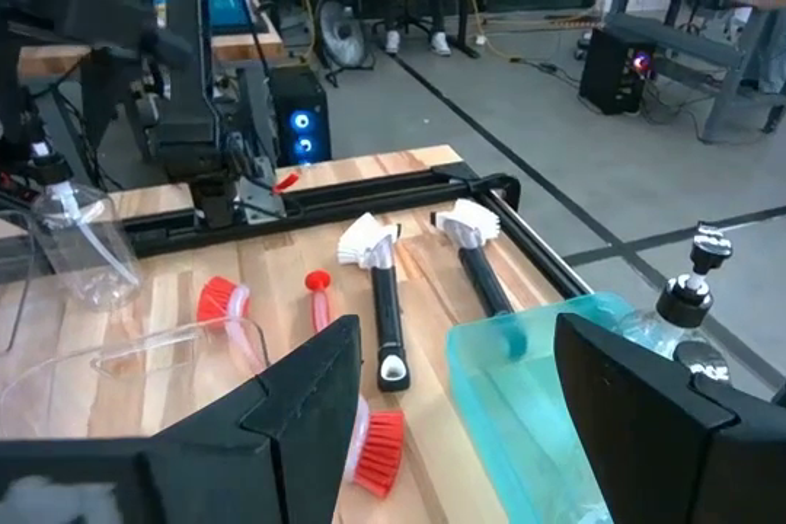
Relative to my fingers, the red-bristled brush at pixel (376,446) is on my left.
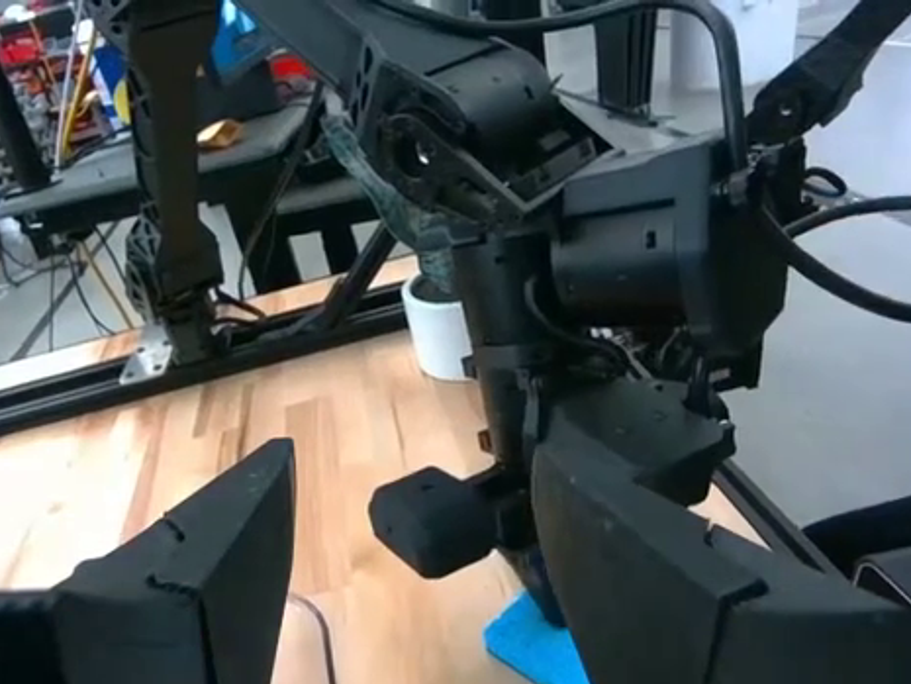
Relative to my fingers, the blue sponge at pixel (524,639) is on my right.
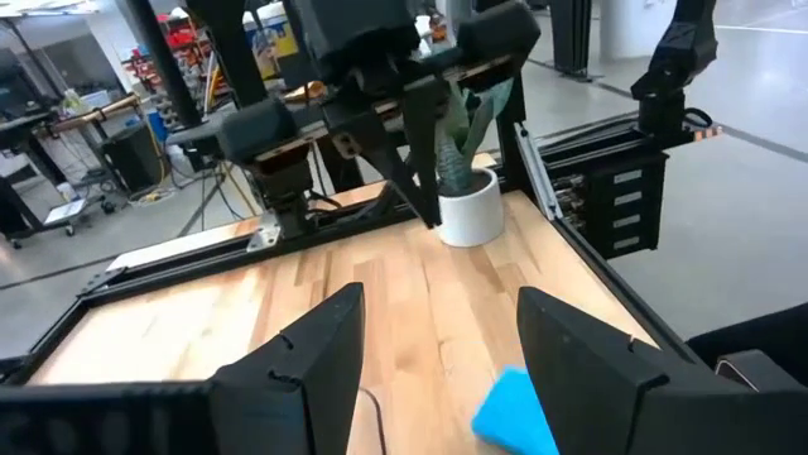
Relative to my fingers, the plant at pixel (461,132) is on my right.
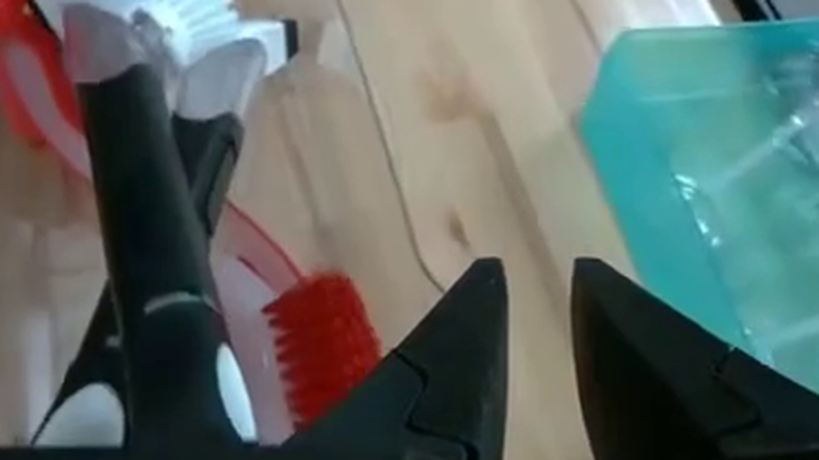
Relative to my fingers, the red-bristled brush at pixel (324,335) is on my left.
